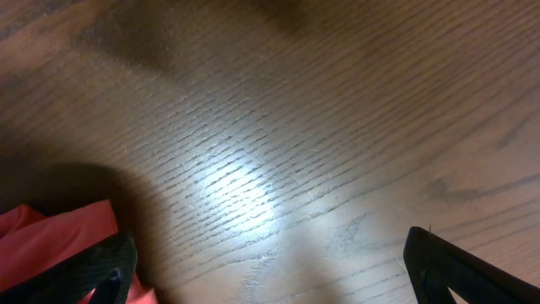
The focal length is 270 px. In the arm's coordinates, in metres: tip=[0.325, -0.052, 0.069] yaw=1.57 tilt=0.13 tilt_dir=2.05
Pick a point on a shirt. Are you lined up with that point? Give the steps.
Shirt: pixel (51, 241)
Spot straight below the gripper: (252, 159)
Gap right in the image ~ -0.116 m
Gap up in the image ~ -0.036 m
Image right, in the arm's axes = (cos(yaw), sin(yaw)) = (cos(1.57), sin(1.57)) = (0.001, 1.000)
Image up, in the arm's axes = (-sin(yaw), cos(yaw)) = (-1.000, 0.001)
Move = gap right * image right + gap up * image up = -0.116 * (0.001, 1.000) + (-0.036) * (-1.000, 0.001) = (0.036, -0.116) m
Target = tip + move = (0.325, -0.052) + (0.036, -0.116) = (0.361, -0.168) m
Length of the move = sqrt(0.036**2 + (-0.116)**2) = 0.121 m
Lined up (within 0.02 m)? 0.121 >= 0.02, so no
